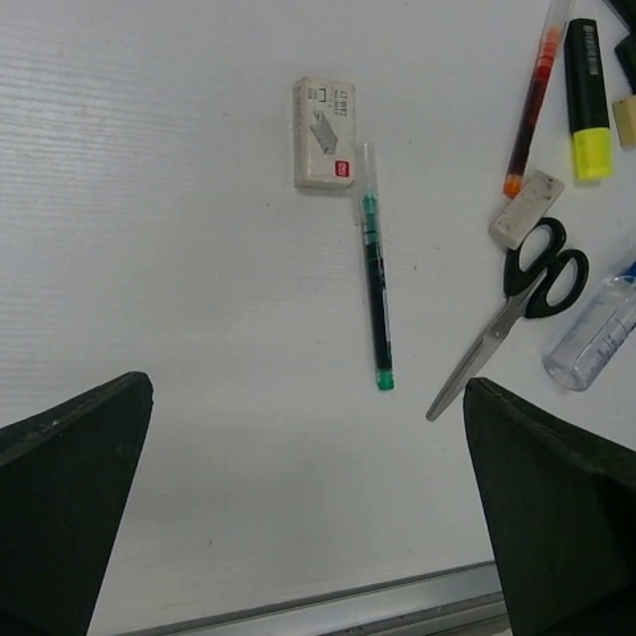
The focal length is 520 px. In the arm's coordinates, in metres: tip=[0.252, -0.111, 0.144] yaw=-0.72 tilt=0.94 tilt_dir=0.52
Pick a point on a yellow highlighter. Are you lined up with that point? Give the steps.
Yellow highlighter: pixel (586, 80)
Spot straight below the gripper: (211, 354)
Error right in the picture ~ 0.241 m
Error up in the picture ~ 0.177 m
Picture right, in the arm's axes = (cos(yaw), sin(yaw)) = (cos(-0.72), sin(-0.72)) = (0.752, -0.659)
Picture up, in the arm's axes = (-sin(yaw), cos(yaw)) = (0.659, 0.752)
Move = error right * picture right + error up * picture up = 0.241 * (0.752, -0.659) + 0.177 * (0.659, 0.752) = (0.298, -0.026) m
Goal = tip + move = (0.252, -0.111) + (0.298, -0.026) = (0.550, -0.137) m
Length of the move = sqrt(0.298**2 + (-0.026)**2) = 0.299 m
Lined up (within 0.02 m)? 0.299 >= 0.02, so no
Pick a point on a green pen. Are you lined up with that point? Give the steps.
Green pen: pixel (369, 188)
Spot straight below the gripper: (211, 354)
Error right in the picture ~ 0.087 m
Error up in the picture ~ 0.092 m
Picture right, in the arm's axes = (cos(yaw), sin(yaw)) = (cos(-0.72), sin(-0.72)) = (0.752, -0.659)
Picture up, in the arm's axes = (-sin(yaw), cos(yaw)) = (0.659, 0.752)
Move = error right * picture right + error up * picture up = 0.087 * (0.752, -0.659) + 0.092 * (0.659, 0.752) = (0.126, 0.012) m
Goal = tip + move = (0.252, -0.111) + (0.126, 0.012) = (0.378, -0.099) m
Length of the move = sqrt(0.126**2 + 0.012**2) = 0.127 m
Lined up (within 0.02 m)? 0.127 >= 0.02, so no
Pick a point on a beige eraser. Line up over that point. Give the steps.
Beige eraser: pixel (634, 113)
Spot straight below the gripper: (211, 354)
Error right in the picture ~ 0.289 m
Error up in the picture ~ 0.163 m
Picture right, in the arm's axes = (cos(yaw), sin(yaw)) = (cos(-0.72), sin(-0.72)) = (0.752, -0.659)
Picture up, in the arm's axes = (-sin(yaw), cos(yaw)) = (0.659, 0.752)
Move = error right * picture right + error up * picture up = 0.289 * (0.752, -0.659) + 0.163 * (0.659, 0.752) = (0.325, -0.068) m
Goal = tip + move = (0.252, -0.111) + (0.325, -0.068) = (0.577, -0.179) m
Length of the move = sqrt(0.325**2 + (-0.068)**2) = 0.332 m
Lined up before moving (within 0.02 m)? 0.332 >= 0.02, so no
